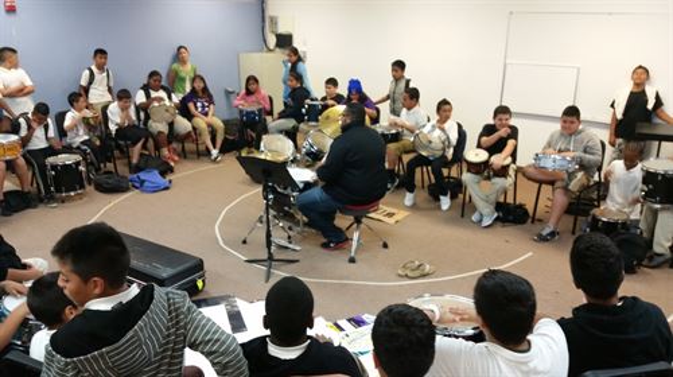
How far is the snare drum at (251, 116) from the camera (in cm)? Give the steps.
Opposite edges: (239, 115), (263, 115)
Actual size ≈ 33.7 cm
Apparent size = 263 − 239 = 24 px
Focal length ≈ 570 px
Depth = focal length × actual size / apparent size = 570 × 33.7 / 24 = 800.4 cm
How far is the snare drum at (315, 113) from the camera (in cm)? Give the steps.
Opposite edges: (314, 100), (314, 122)
Actual size ≈ 29.1 cm
Apparent size = 122 − 100 = 22 px
Depth = focal length × actual size / apparent size = 570 × 29.1 / 22 = 754.0 cm
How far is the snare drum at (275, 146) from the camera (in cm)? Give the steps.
Opposite edges: (259, 147), (294, 147)
Actual size ≈ 34.8 cm
Apparent size = 294 − 259 = 35 px
Depth = focal length × actual size / apparent size = 570 × 34.8 / 35 = 566.7 cm
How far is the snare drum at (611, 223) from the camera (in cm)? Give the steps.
Opposite edges: (589, 218), (629, 227)
Actual size ≈ 34.4 cm
Apparent size = √((629 − 589)² + (227 − 218)²) = 41 px
Depth = focal length × actual size / apparent size = 570 × 34.4 / 41 = 478.2 cm
